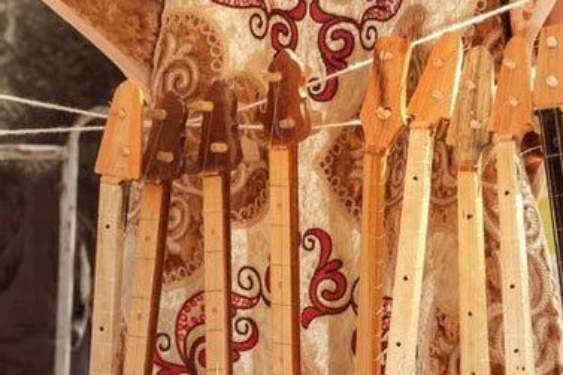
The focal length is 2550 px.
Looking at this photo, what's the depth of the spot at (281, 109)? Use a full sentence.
Measured from the camera, the spot at (281, 109) is 3.01 m away.
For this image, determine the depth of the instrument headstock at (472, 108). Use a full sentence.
From where the picture was taken, the instrument headstock at (472, 108) is about 2.95 m away.
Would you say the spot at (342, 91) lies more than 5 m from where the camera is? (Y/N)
N
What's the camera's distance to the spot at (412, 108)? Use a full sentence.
Seen from the camera, the spot at (412, 108) lies at a depth of 2.95 m.
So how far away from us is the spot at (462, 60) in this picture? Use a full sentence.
In camera coordinates, the spot at (462, 60) has a depth of 2.97 m.
